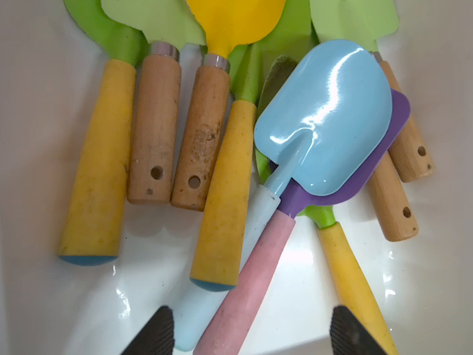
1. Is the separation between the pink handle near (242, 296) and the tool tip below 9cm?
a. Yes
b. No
a.
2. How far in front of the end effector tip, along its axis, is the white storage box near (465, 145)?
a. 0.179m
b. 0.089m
b.
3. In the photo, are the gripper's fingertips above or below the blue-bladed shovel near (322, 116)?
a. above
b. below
b.
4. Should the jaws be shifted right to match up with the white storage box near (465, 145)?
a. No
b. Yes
b.
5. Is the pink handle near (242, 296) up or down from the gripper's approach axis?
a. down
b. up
a.
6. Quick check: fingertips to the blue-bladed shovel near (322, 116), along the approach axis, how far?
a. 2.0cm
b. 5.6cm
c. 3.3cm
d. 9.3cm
d.
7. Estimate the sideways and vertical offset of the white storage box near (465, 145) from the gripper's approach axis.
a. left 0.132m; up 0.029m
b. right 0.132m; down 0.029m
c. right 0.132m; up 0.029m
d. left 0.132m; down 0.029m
c.
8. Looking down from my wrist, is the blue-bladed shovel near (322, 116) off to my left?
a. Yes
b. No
b.
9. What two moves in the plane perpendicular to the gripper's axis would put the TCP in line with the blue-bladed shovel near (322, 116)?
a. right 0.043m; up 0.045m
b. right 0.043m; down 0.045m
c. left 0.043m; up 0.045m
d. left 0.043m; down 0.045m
a.
